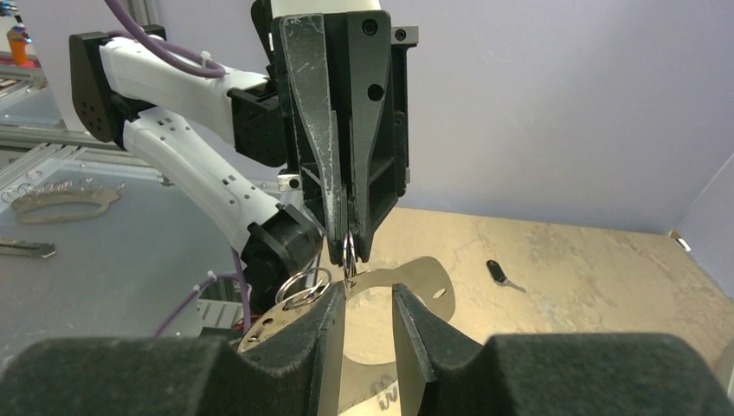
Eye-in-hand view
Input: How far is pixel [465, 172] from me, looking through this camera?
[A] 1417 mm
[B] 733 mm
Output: B
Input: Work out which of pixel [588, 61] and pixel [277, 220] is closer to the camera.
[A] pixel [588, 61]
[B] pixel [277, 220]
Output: B
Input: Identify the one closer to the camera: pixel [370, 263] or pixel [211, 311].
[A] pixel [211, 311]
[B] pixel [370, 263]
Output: A
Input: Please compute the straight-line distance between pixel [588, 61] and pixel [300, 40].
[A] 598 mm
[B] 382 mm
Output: A
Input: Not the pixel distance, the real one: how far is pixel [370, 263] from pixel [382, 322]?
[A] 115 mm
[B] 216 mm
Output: A
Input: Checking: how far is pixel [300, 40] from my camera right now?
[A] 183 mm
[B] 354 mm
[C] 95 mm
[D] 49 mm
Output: A
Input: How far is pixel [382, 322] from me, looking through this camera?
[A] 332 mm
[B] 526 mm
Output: B
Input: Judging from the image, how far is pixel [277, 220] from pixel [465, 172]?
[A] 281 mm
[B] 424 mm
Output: B
